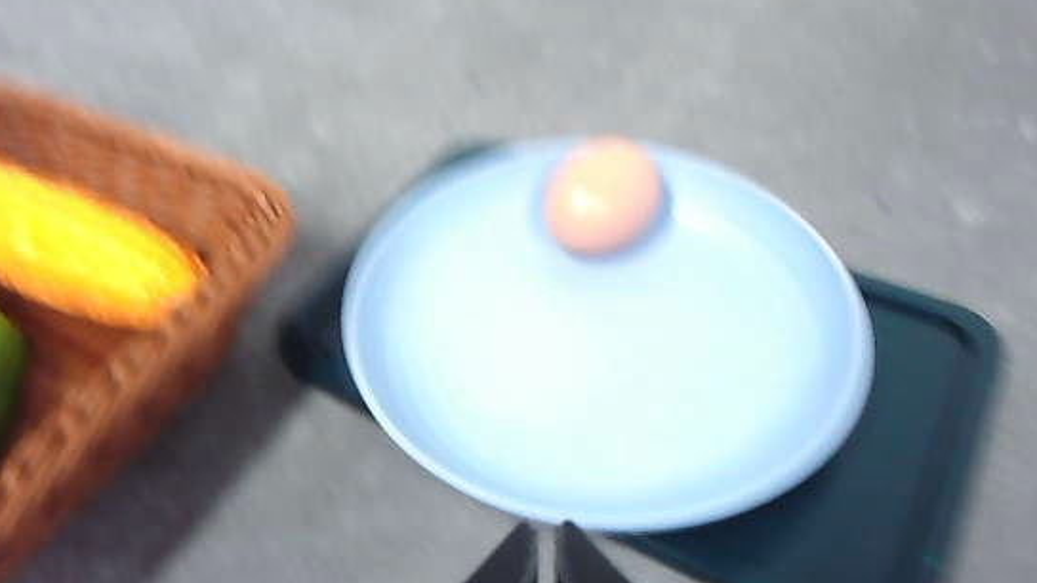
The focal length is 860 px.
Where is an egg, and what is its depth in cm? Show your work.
Location: (605, 191)
Edge pixels: (546, 196), (662, 196)
Apparent span = 662 - 546 = 116 px
Real span: about 5.0 cm
Depth = focal length * real span / apparent span = 860 * 5.0 / 116 = 37.1 cm
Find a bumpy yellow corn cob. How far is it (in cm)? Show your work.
Location: (65, 248)
Edge pixels: (24, 296), (73, 186)
Apparent span = sqrt((73 - 24)^2 + (296 - 186)^2) = 120 px
Real span: about 4.7 cm
Depth = focal length * real span / apparent span = 860 * 4.7 / 120 = 33.7 cm
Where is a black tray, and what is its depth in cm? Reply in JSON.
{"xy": [841, 557], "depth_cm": 29.4}
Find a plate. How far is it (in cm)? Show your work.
Location: (660, 385)
Edge pixels: (341, 317), (871, 355)
Apparent span = sqrt((871 - 341)^2 + (355 - 317)^2) = 531 px
Real span: about 19.8 cm
Depth = focal length * real span / apparent span = 860 * 19.8 / 531 = 32.1 cm
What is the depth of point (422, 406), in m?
0.323
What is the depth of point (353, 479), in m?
0.319
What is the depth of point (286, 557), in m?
0.299
